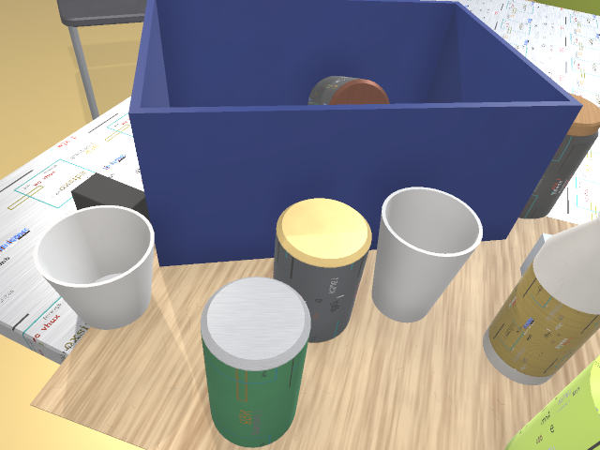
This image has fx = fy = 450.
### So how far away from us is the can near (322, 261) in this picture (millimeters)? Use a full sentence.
In this image, the depth of the can near (322, 261) is roughly 322 mm.

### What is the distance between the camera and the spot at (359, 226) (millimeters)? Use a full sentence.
The z-distance from the camera to the spot at (359, 226) is 349 mm.

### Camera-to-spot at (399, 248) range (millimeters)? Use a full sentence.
Along the camera's viewing axis, the spot at (399, 248) is 352 mm out.

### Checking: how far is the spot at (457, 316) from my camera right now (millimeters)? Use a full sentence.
Relative to the camera, the spot at (457, 316) sits at a depth of 431 mm.

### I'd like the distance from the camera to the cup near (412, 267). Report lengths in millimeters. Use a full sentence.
The distance between the lens and the cup near (412, 267) is 357 mm.

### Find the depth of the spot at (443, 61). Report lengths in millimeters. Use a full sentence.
The spot at (443, 61) sits 608 mm from the camera.

